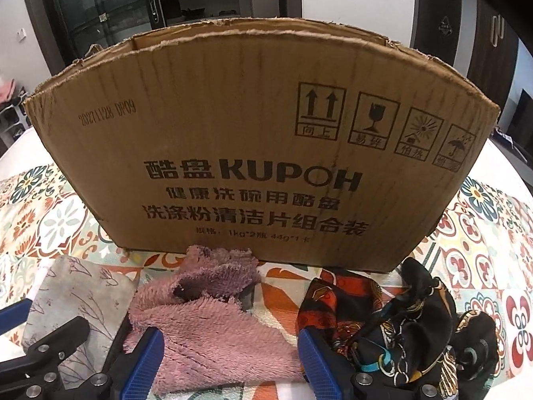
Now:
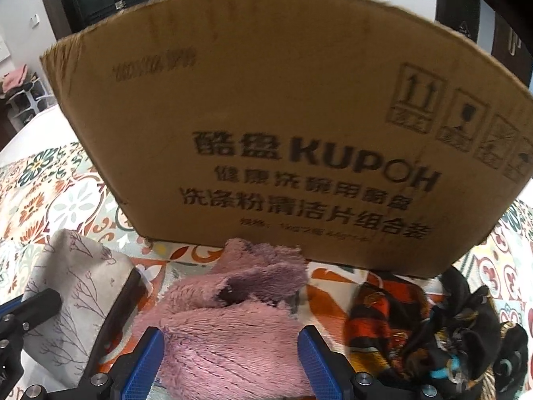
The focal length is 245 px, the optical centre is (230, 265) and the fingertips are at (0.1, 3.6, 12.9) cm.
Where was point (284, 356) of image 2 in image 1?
[236, 345]
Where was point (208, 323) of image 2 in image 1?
[168, 317]
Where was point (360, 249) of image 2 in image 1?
[308, 248]
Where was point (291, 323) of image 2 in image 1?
[241, 316]
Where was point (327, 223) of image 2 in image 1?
[269, 227]
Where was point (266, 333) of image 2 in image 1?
[218, 325]
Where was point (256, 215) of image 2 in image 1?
[207, 224]
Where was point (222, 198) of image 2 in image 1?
[176, 212]
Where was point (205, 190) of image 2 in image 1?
[162, 206]
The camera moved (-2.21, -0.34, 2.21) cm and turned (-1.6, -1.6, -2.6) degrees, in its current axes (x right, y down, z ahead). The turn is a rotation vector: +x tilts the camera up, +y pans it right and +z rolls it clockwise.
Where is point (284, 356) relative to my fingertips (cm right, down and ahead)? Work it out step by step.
Same point in image 1: (236, 345)
Lens distortion: too large to triangulate
Estimated depth ~ 11.4 cm
Right of the camera ~ 2.7 cm
Down from the camera ~ 4.5 cm
From the fingertips = (right, down, depth) - fingertips = (2.7, 4.5, 11.4) - (0.1, 3.6, 12.9) = (2.6, 0.9, -1.5) cm
Between the fingers? maybe
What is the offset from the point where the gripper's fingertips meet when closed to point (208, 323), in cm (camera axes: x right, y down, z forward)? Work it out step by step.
Same point in image 1: (168, 317)
Lens distortion: small
Corrected for the turn = (168, 317) rotated by (1.6, 1.6, 2.6) degrees = (173, 307)
Parallax in x = 173 - 208 = -35 px
Pixels from centre = 173 - 230 = -57 px
Depth = (focal length * move right - pixels from centre * move ahead) / parallax = (245 * (-2.21) - (-57) * 2.21) / (-35) = (-541.45 - (-125.97)) / (-35) = -415.48 / (-35) = 11.9 cm
Right of the camera = (x - centre x) * depth / focal length = (208 - 230) * 11.9 / 245 = -1.1 cm
Down from the camera = (y - centre y) * depth / focal length = (323 - 265) * 11.9 / 245 = 2.8 cm
From the fingertips = (right, down, depth) - fingertips = (-1.1, 2.8, 11.9) - (0.1, 3.6, 12.9) = (-1.2, -0.8, -1.0) cm
Between the fingers? yes
